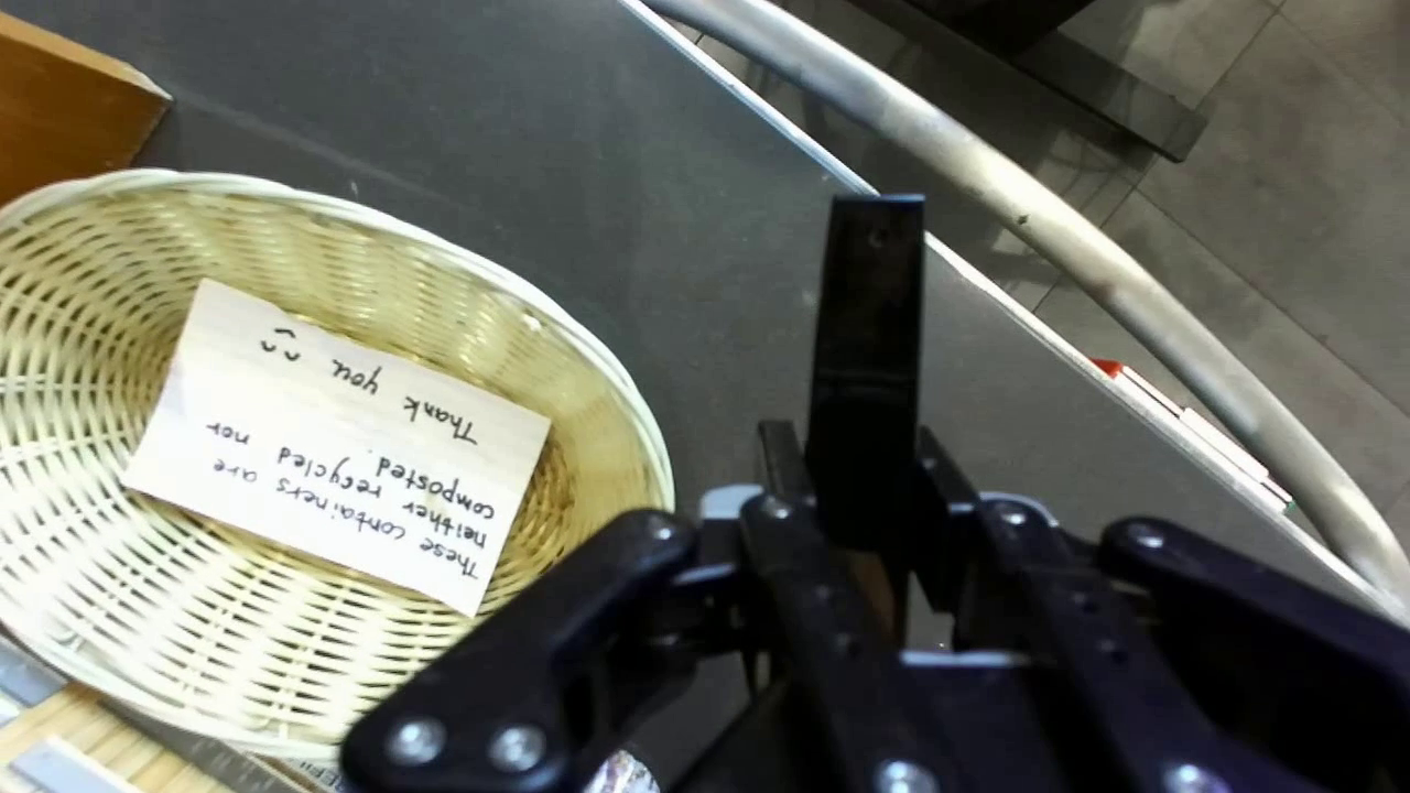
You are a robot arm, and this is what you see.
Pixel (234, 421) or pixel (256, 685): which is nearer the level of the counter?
Pixel (234, 421)

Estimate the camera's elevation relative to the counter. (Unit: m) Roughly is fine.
0.29 metres

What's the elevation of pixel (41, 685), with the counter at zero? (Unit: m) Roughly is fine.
0.06 metres

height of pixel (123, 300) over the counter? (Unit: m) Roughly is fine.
0.02 metres

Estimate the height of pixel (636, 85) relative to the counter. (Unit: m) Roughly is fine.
0.00 metres

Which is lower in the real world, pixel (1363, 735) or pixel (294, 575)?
Pixel (294, 575)

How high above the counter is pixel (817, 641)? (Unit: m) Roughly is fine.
0.21 metres

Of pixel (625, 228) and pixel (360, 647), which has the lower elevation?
Pixel (625, 228)

